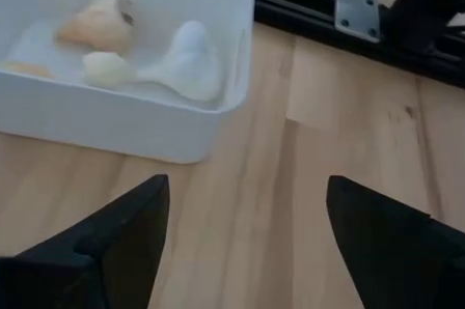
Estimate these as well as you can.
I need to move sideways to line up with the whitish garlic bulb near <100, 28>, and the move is 10.9 cm to the left.
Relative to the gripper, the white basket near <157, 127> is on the left.
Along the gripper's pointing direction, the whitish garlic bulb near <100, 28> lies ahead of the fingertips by 18.2 cm.
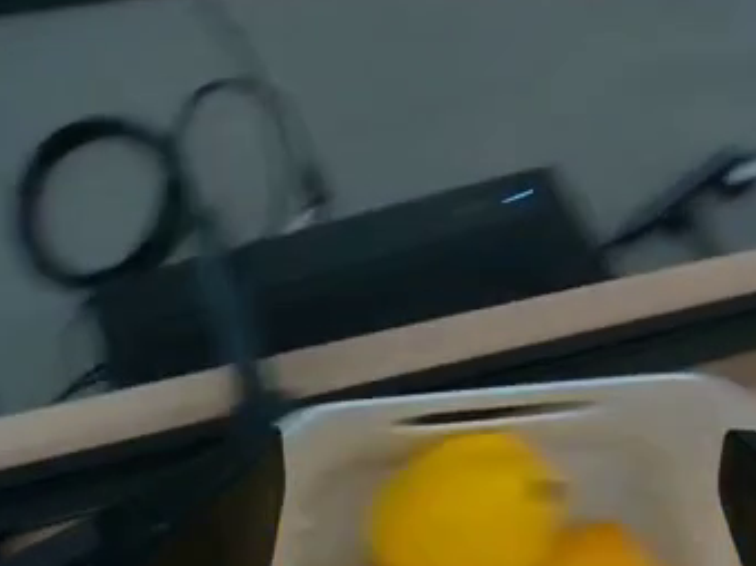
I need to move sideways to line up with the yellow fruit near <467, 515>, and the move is 0.6 cm to the left.
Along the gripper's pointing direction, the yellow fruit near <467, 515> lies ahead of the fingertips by 7.5 cm.
